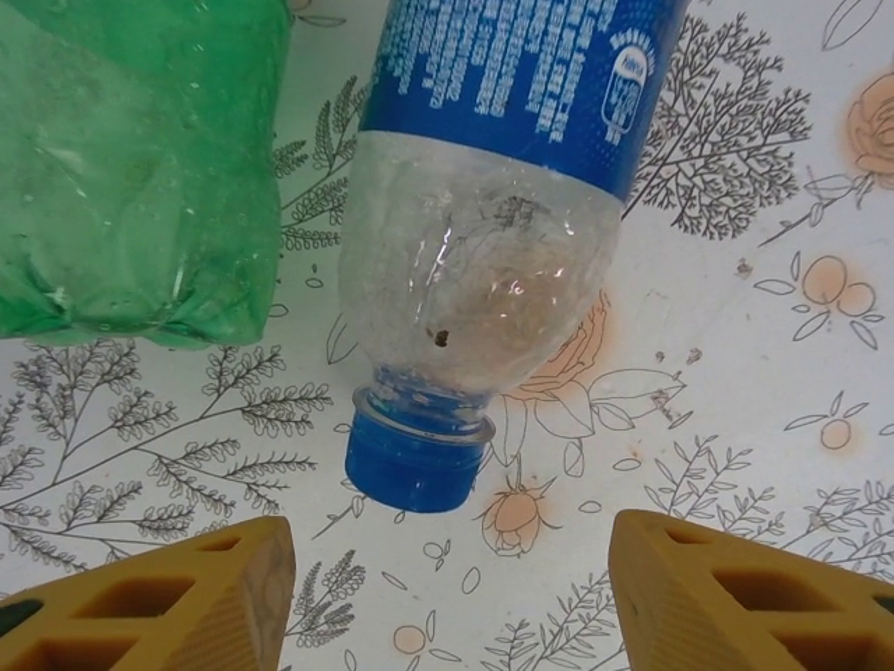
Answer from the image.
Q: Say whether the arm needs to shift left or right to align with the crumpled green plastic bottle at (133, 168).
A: Left
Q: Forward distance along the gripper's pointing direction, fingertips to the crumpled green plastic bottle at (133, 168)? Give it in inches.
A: Approx. 0.7 inches
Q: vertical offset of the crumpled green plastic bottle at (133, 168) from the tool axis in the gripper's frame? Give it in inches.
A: Up by 2.3 inches
